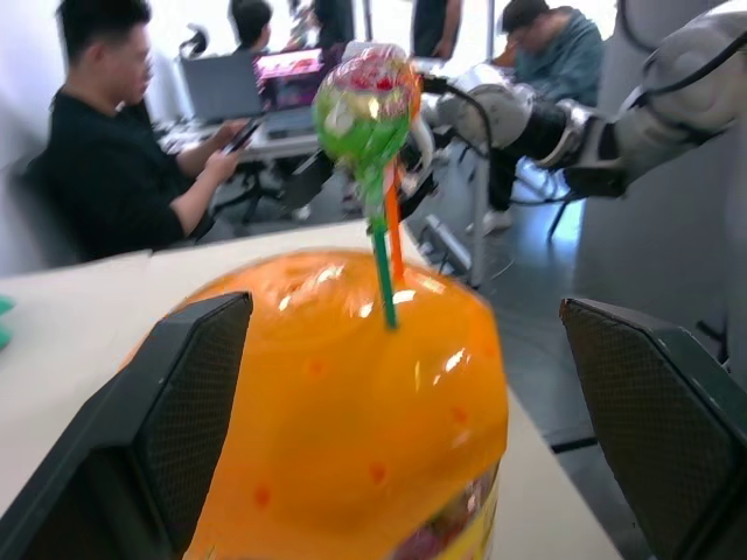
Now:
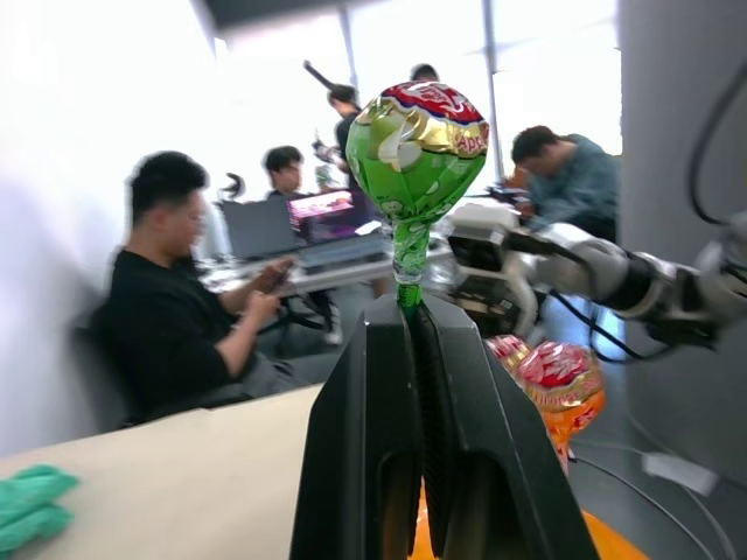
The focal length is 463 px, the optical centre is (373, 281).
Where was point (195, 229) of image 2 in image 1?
[141, 73]
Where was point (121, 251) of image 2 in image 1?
[58, 92]
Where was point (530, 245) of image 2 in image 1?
moved
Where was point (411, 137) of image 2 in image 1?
moved
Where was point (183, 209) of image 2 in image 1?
[126, 48]
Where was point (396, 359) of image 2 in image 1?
on the gripper
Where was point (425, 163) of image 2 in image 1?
moved
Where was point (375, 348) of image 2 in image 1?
on the gripper
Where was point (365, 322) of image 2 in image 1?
on the gripper
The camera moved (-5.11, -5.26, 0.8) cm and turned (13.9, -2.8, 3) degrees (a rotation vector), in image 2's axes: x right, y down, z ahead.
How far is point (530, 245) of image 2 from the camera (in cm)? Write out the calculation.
Match in image 1: it moved, so can't triangulate
Depth ≈ 35.8 cm
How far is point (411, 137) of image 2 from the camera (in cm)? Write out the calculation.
Match in image 1: it moved, so can't triangulate
Depth ≈ 8.8 cm
